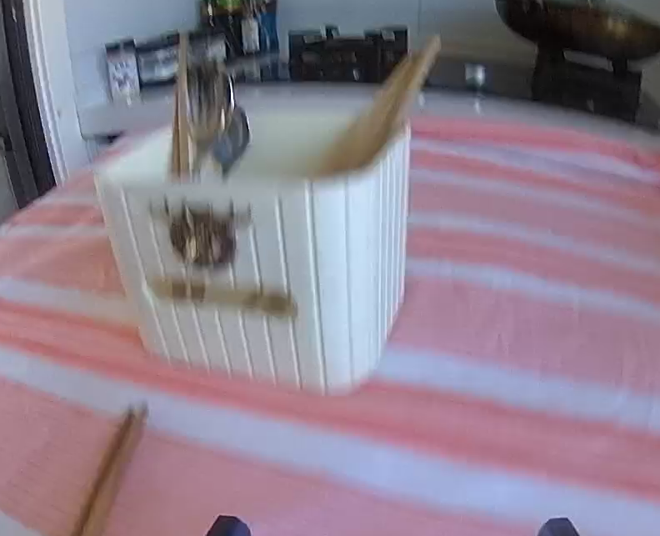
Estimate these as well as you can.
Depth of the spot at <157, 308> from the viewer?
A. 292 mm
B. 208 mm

A

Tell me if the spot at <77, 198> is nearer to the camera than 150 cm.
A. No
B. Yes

B

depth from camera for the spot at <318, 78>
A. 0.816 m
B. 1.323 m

A

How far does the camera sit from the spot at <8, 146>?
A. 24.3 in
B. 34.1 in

B

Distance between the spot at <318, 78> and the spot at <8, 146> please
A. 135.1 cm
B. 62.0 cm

B

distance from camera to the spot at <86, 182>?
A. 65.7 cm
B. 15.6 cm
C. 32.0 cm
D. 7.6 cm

A

